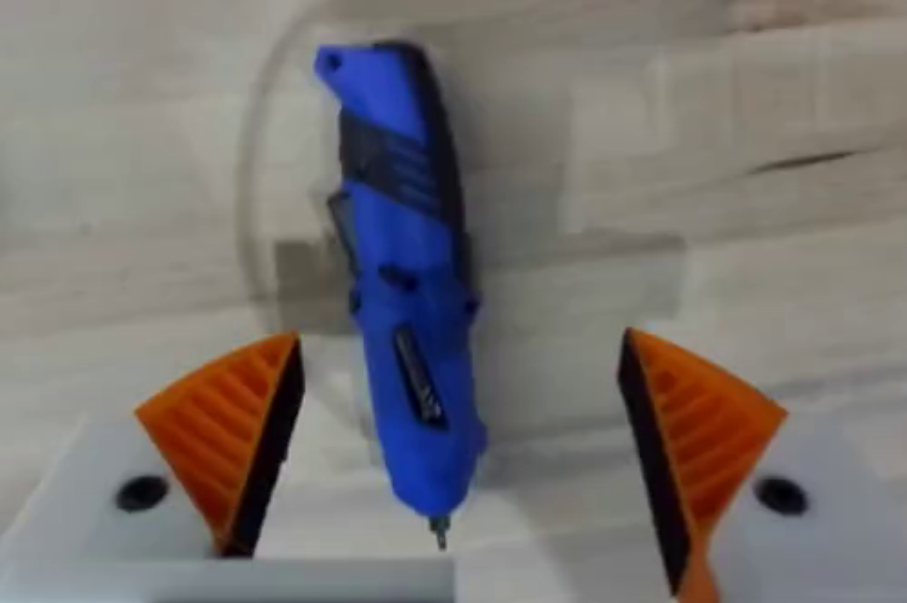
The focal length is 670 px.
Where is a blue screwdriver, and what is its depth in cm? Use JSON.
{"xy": [397, 200], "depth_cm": 26.1}
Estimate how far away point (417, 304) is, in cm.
27.1
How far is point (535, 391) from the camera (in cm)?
33.1
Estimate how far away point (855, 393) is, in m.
0.347
